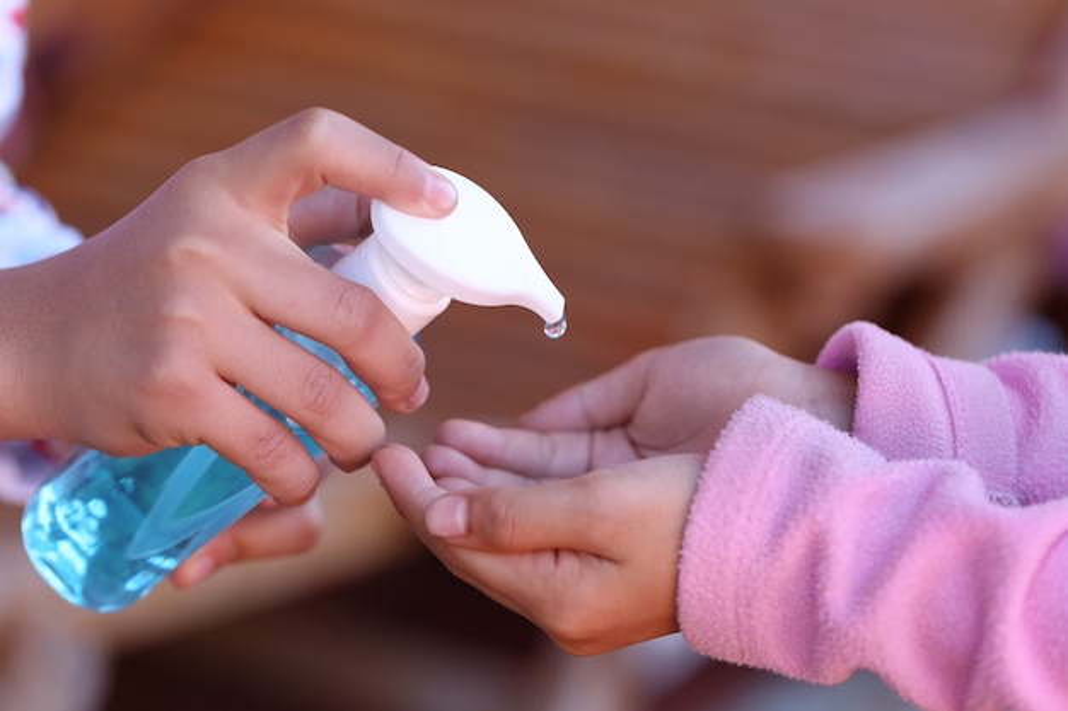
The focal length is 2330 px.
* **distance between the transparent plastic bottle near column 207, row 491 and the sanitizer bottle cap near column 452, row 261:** 109 mm
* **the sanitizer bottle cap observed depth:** 541 mm
